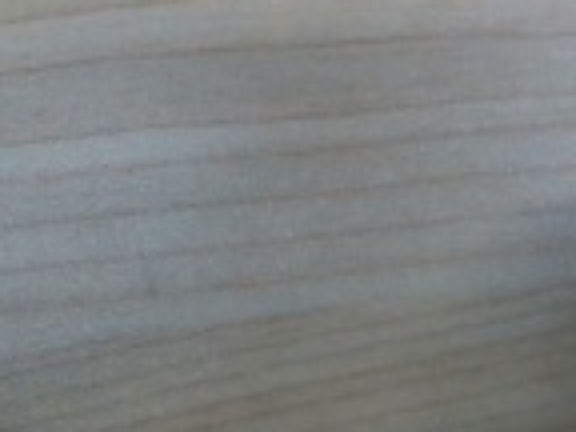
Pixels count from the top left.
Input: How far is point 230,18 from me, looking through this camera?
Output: ~4.5 inches
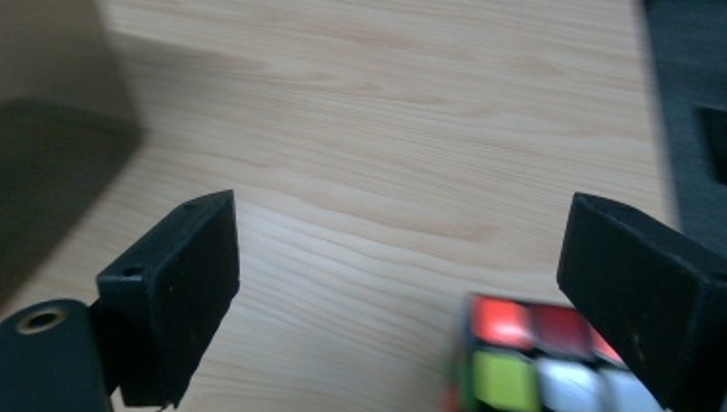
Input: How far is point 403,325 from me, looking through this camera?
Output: ~7.6 inches
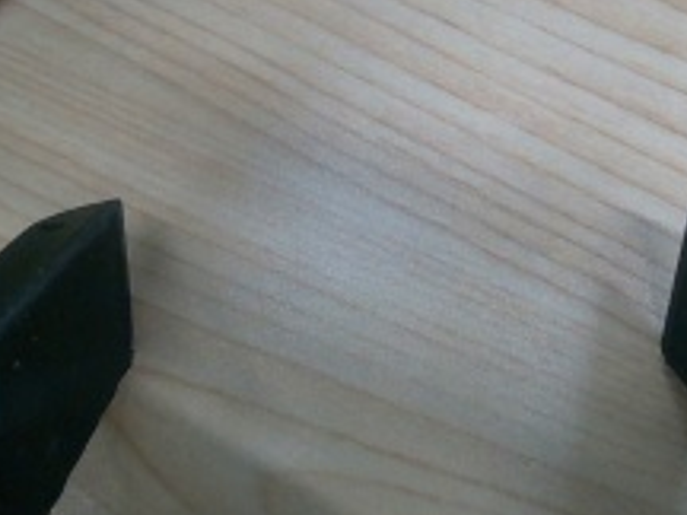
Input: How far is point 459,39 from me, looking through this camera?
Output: ~5.0 inches
